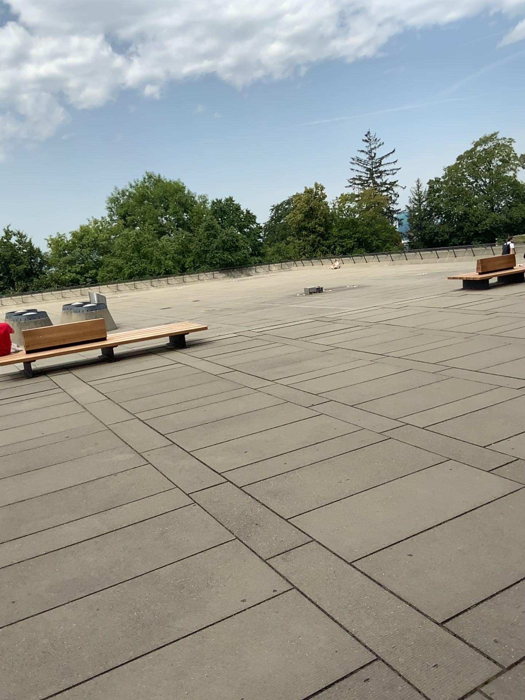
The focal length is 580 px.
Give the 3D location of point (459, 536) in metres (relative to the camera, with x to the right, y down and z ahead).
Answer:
(1.26, 1.21, 3.75)

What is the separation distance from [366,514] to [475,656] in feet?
5.03

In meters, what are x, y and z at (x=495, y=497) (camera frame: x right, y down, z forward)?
(1.69, 1.09, 4.25)

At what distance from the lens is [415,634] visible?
291 centimetres

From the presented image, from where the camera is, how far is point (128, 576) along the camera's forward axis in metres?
3.74

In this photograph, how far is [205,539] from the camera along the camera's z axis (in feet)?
13.6

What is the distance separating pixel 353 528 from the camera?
404 cm

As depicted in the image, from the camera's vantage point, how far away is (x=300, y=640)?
9.73ft

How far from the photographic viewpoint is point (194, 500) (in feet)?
15.7

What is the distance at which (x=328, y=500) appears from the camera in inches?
179

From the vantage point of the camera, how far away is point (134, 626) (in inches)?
127

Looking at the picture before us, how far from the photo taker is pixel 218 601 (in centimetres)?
337

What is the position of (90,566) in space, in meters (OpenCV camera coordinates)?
(-1.16, 1.46, 3.90)

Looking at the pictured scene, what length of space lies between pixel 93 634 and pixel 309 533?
1536mm
